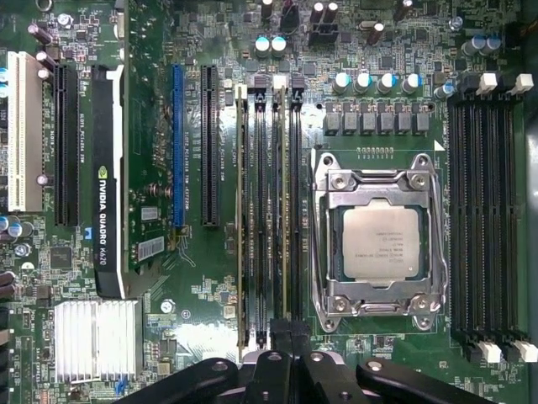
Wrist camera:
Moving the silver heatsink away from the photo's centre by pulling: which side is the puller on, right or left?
Left
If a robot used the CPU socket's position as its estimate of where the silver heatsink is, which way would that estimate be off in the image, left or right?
Right
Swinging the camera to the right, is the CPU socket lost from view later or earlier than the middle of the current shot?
Later
